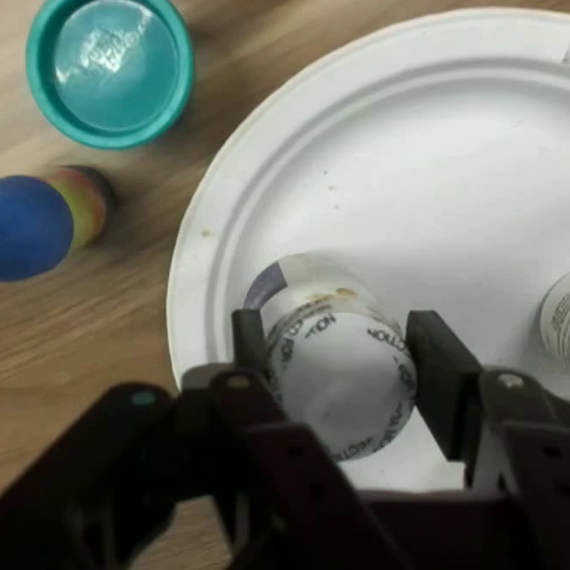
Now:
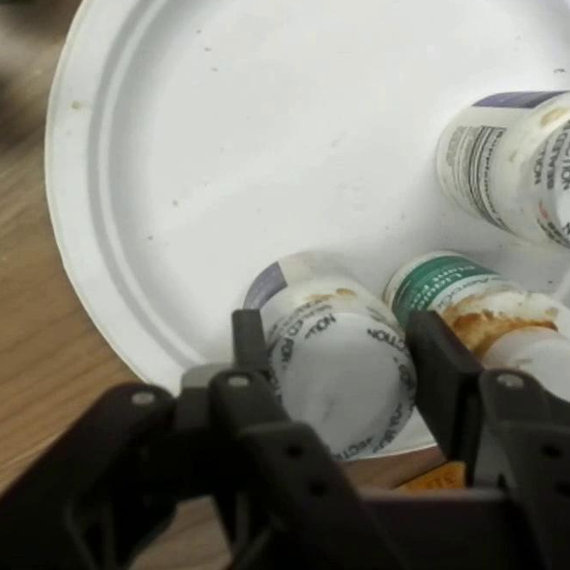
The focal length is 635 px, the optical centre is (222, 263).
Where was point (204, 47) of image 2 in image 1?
[329, 185]
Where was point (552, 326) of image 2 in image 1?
out of view
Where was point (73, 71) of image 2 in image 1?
[207, 203]
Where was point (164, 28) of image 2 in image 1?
[295, 168]
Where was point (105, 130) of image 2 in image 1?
[227, 254]
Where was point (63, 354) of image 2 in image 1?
hidden
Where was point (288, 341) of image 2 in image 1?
moved
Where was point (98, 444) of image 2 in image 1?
on the gripper
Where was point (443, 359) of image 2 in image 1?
on the gripper
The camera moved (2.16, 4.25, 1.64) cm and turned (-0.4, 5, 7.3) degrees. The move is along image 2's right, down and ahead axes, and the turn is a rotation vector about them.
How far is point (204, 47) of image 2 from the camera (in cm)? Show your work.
Same point in image 1: (329, 185)
Lens distortion: small
With the camera's turn undone = (329, 185) rotated by (0.4, -5, -7.3) degrees = (262, 172)
Parallax in y = 172 - 47 = 125 px
Pixels from centre = 172 - 263 = -91 px
Depth = (focal length * move down - pixels from centre * move ahead) / parallax = (635 * 4.25 - (-91) * 1.64) / 125 = (2698.75 - (-149.24)) / 125 = 2847.99 / 125 = 22.8 cm
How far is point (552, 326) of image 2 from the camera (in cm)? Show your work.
Same point in image 1: out of view, so can't triangulate
Estimated depth ~ 16.8 cm
